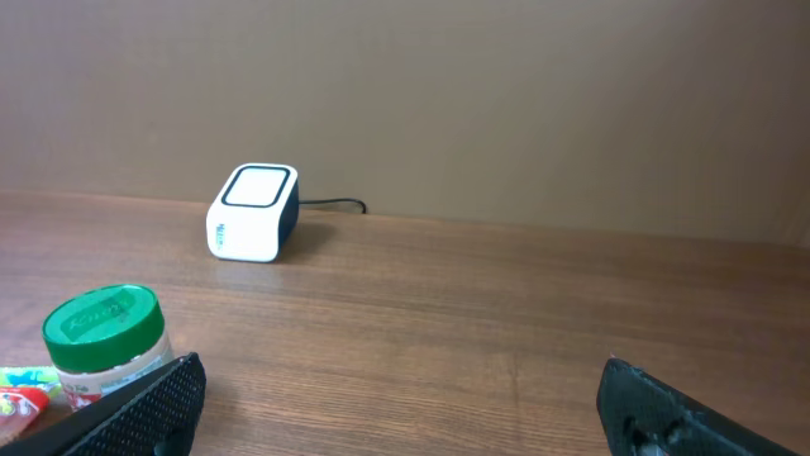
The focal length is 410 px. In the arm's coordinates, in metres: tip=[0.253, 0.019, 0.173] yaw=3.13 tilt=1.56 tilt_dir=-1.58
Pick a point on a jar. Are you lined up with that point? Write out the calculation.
Jar: pixel (105, 336)
Spot straight below the gripper: below the image
Gap right in the image ≈ -0.179 m
Gap up in the image ≈ 0.126 m
Image right, in the arm's axes = (cos(yaw), sin(yaw)) = (cos(3.13), sin(3.13)) = (-1.000, 0.012)
Image up, in the arm's axes = (-sin(yaw), cos(yaw)) = (-0.012, -1.000)
Move = gap right × image right + gap up × image up = -0.179 × (-1.000, 0.012) + 0.126 × (-0.012, -1.000) = (0.177, -0.128) m
Goal = tip + move = (0.253, 0.019) + (0.177, -0.128) = (0.430, -0.109) m
Length of the move = √(0.177² + (-0.128)²) = 0.218 m
Lined up (within 0.02 m)? 0.218 ≥ 0.02, so no
